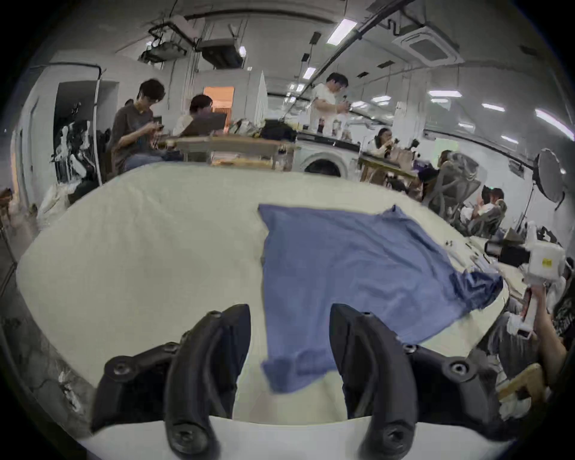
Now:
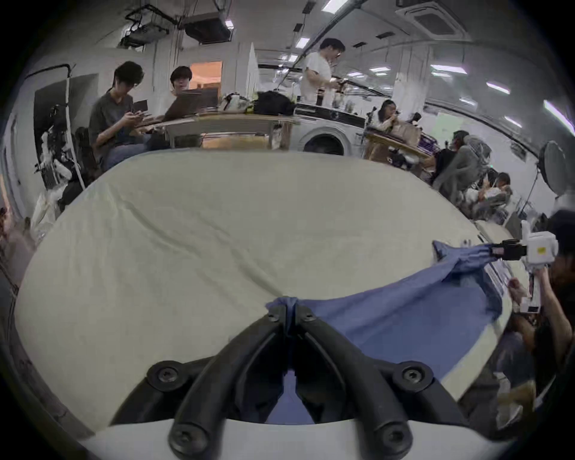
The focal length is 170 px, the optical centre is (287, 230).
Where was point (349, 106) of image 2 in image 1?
[346, 134]
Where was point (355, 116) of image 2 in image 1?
[350, 143]
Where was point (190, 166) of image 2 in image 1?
[203, 177]
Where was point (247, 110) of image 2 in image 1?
[255, 135]
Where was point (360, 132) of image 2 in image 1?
[356, 157]
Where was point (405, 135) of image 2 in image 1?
[398, 159]
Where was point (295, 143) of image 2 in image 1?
[297, 166]
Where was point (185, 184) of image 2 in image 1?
[199, 189]
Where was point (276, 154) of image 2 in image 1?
[279, 174]
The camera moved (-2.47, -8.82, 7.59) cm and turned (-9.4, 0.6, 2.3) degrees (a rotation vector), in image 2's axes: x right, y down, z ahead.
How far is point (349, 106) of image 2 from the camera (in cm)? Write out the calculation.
In image 1: (346, 134)
Lens distortion: too large to triangulate
Depth by eye ≈ 112.8 cm
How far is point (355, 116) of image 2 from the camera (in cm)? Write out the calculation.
In image 1: (350, 143)
Lens distortion: too large to triangulate
Depth by eye ≈ 107.8 cm
